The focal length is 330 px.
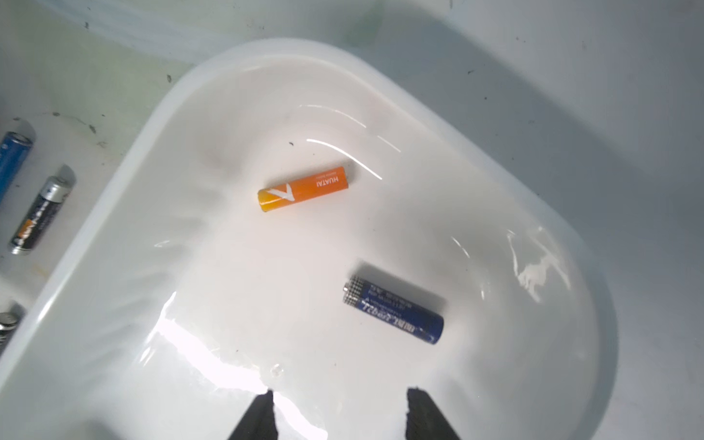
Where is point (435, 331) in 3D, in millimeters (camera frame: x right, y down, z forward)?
(40, 50, 162)

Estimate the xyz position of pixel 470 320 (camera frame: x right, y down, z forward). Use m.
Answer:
(0.058, 0.046, 0.167)

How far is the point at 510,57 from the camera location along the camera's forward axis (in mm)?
163

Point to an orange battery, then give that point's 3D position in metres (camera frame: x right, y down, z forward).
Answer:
(303, 189), at (-0.024, -0.013, 0.154)

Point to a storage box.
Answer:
[191,130]

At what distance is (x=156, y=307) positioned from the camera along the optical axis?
16.6cm

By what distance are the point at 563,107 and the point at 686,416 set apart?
15.5cm

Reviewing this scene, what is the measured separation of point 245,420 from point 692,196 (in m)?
0.22

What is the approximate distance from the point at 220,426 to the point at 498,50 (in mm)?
226

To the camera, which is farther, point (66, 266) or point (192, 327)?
point (192, 327)

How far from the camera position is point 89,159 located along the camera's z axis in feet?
0.54

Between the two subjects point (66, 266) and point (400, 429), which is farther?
point (400, 429)

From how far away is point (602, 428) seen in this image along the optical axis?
17.3 cm

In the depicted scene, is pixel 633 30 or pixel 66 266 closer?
pixel 66 266

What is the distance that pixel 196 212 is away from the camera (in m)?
0.16

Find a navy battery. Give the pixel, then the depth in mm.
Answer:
(394,310), 159 mm

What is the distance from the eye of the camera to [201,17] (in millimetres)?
161

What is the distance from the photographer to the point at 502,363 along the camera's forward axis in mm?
169

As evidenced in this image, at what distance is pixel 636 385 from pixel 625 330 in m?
0.03

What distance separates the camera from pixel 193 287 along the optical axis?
6.47 inches
